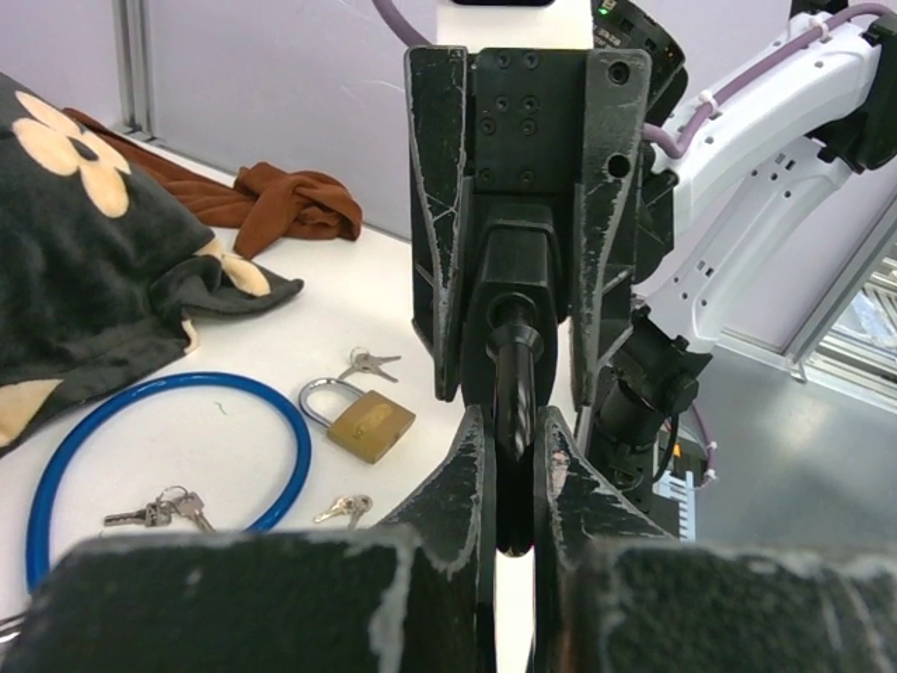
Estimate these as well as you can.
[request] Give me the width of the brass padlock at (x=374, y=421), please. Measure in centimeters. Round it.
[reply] The brass padlock at (x=374, y=421): about 5 centimeters.
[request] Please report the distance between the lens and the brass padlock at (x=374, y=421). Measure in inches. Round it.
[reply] It's about 21 inches away.
